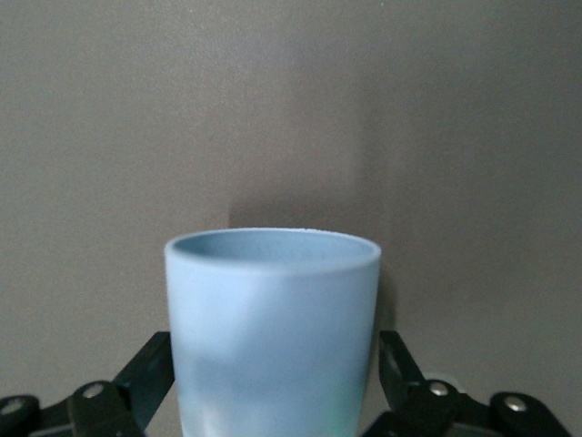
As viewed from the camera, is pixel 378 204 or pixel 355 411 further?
pixel 378 204

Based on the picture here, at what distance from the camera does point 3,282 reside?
6.99 inches

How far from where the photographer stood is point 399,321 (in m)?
0.171

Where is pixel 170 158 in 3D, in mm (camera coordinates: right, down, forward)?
(-62, -31, 176)

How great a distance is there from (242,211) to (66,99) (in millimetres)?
108

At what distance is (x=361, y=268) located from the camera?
12.7 centimetres

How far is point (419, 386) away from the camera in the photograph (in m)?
0.108

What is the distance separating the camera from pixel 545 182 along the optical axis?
170mm

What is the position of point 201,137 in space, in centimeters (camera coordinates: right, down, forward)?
(-4.6, -4.1, 17.6)

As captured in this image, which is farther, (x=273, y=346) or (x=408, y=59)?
(x=408, y=59)

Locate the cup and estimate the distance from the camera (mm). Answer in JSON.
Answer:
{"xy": [273, 328], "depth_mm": 107}

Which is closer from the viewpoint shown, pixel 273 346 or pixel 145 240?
pixel 273 346

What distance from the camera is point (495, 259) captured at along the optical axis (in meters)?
0.170

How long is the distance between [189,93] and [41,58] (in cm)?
8.0

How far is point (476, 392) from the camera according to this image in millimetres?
169

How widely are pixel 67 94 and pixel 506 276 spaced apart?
0.779ft

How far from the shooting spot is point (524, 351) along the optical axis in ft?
0.552

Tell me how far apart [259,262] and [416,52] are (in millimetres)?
128
